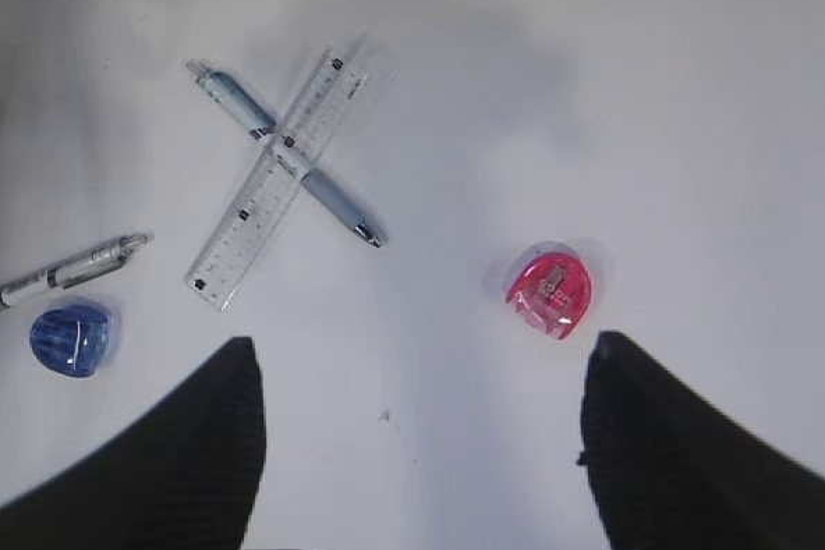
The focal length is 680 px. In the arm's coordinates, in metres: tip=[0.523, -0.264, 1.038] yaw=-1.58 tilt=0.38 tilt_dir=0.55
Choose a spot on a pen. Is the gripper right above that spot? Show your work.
Pen: at (113, 254)
Where the gripper would land: (507, 210)
Error right in the image ≈ -0.224 m
Error up in the image ≈ -0.027 m
Image right, in the arm's axes = (cos(yaw), sin(yaw)) = (cos(-1.58), sin(-1.58)) = (-0.009, -1.000)
Image up, in the arm's axes = (-sin(yaw), cos(yaw)) = (1.000, -0.009)
Move = error right × image right + error up × image up = -0.224 × (-0.009, -1.000) + (-0.027) × (1.000, -0.009) = (-0.025, 0.224) m
Goal = tip + move = (0.523, -0.264) + (-0.025, 0.224) = (0.498, -0.040) m
Length of the move = √((-0.025)² + 0.224²) = 0.225 m
Lined up (within 0.02 m)? 0.225 ≥ 0.02, so no
